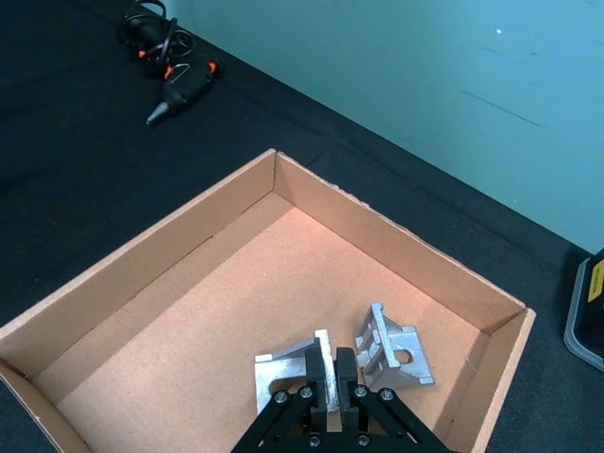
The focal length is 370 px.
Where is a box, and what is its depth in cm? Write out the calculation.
Position in the image: (133, 359)
Endpoints: (40, 301), (517, 300)
Size in pixels = sqrt((517 - 40)^2 + (301 - 300)^2) = 477 px
Actual size ≈ 25.8 cm
Distance = focal length * actual size / size in pixels = 370 * 25.8 / 477 = 20.0 cm
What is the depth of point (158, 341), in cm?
21.3
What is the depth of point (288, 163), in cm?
27.1
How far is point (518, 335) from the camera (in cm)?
20.2
